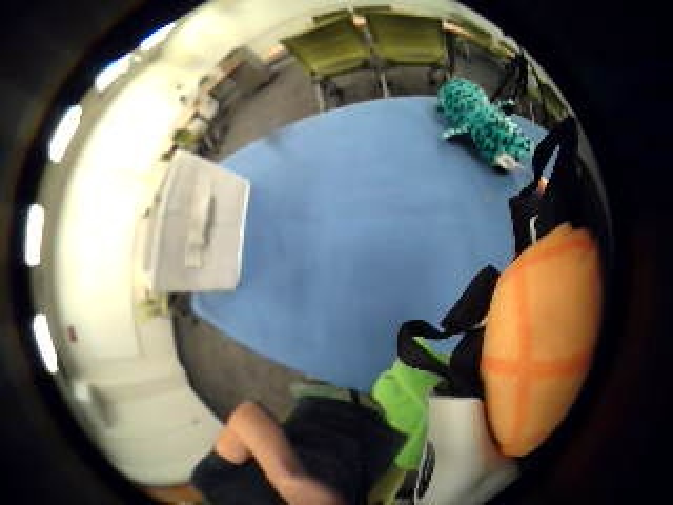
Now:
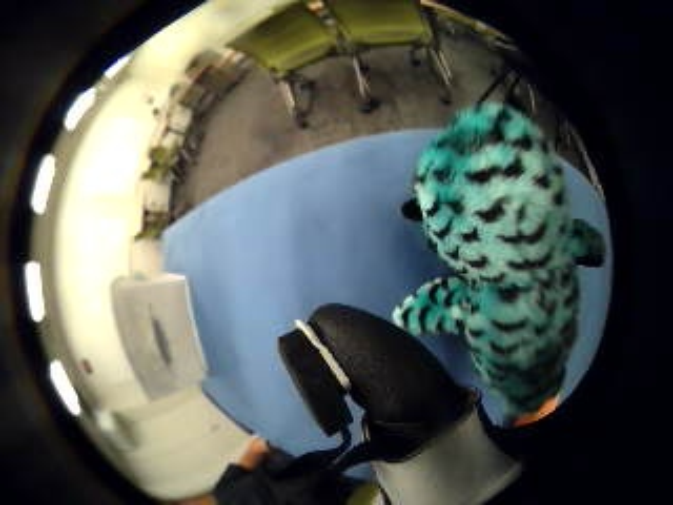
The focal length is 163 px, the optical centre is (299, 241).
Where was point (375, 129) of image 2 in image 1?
hidden
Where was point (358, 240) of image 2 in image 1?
[411, 116]
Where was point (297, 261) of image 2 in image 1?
[378, 128]
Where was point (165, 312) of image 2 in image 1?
[223, 195]
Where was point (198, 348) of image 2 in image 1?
[239, 250]
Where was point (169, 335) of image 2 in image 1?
[218, 219]
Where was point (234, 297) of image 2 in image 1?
[318, 164]
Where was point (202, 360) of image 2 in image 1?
[239, 267]
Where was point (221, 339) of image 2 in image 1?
[287, 214]
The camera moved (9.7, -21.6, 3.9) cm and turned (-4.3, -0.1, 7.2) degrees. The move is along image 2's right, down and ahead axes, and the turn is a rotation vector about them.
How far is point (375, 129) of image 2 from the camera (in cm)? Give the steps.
Match in image 1: hidden, so can't triangulate
Depth ≈ 75.7 cm
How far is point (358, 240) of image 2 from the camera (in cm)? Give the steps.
Match in image 1: (411, 116)
Lens distortion: too large to triangulate
Depth ≈ 11.5 cm
